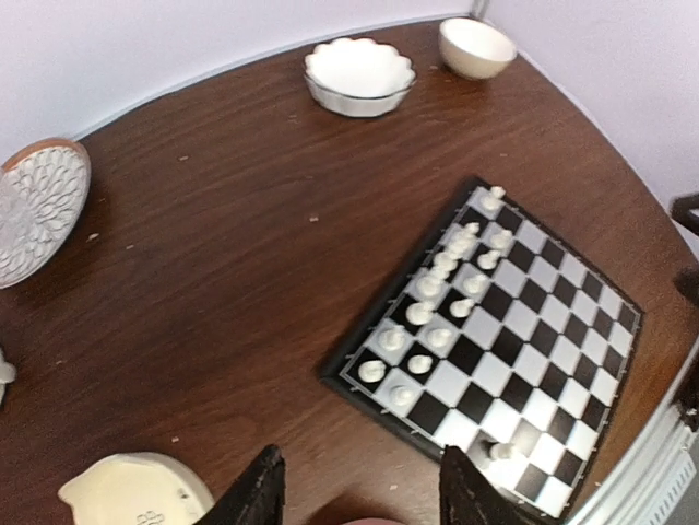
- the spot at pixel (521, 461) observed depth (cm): 28.3
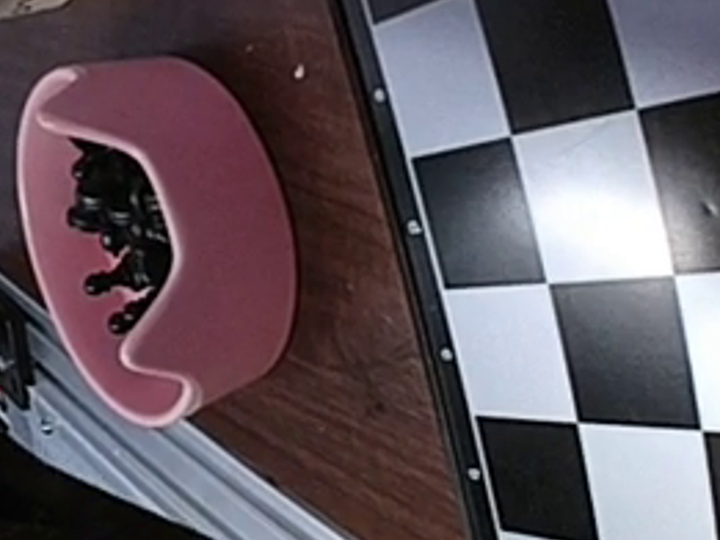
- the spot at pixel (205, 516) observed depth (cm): 39.2
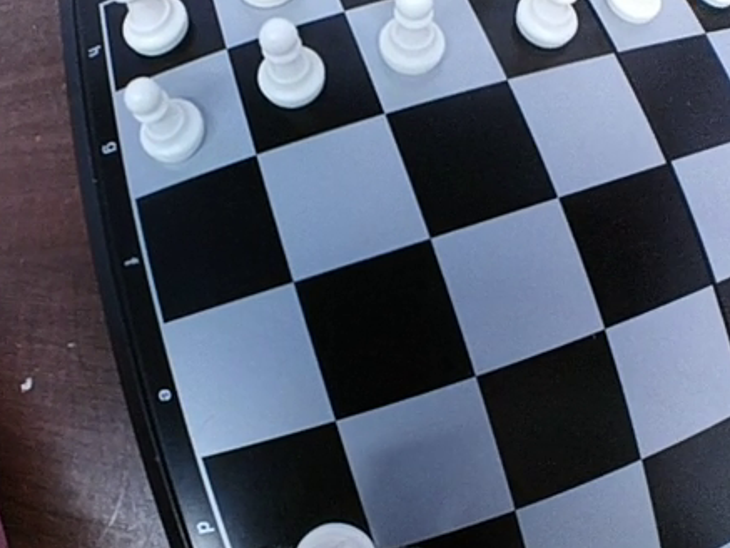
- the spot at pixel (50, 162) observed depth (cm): 14.9
